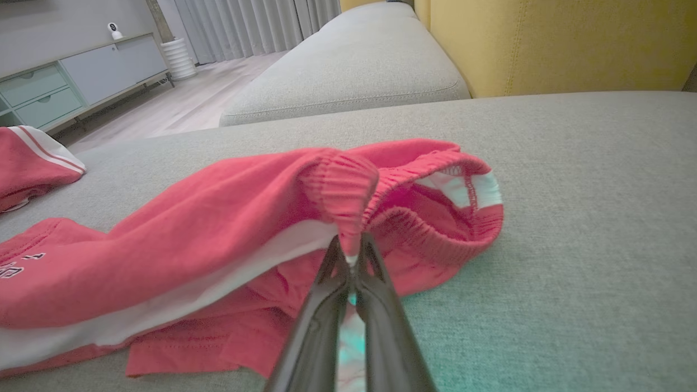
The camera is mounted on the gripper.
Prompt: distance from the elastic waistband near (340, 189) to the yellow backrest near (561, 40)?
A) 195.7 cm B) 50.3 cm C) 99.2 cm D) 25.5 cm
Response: B

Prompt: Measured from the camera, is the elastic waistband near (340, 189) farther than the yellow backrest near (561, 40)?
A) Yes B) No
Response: B

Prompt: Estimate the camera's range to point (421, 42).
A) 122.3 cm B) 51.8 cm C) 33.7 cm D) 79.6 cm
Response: D

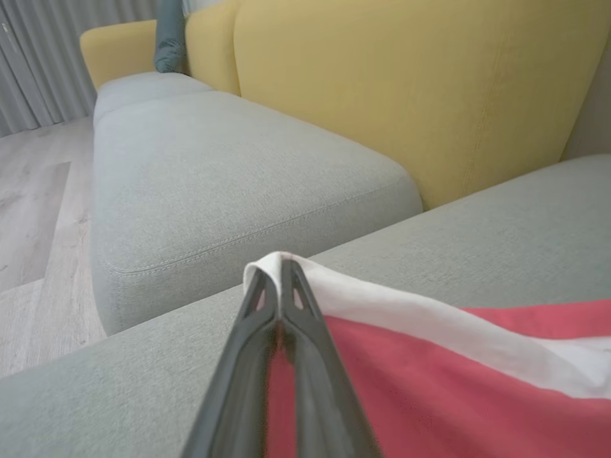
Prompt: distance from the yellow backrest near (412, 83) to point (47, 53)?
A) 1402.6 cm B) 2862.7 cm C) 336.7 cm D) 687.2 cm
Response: C

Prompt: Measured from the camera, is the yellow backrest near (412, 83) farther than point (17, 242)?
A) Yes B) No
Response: B

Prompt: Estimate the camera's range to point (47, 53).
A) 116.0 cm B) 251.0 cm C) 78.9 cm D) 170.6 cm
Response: B

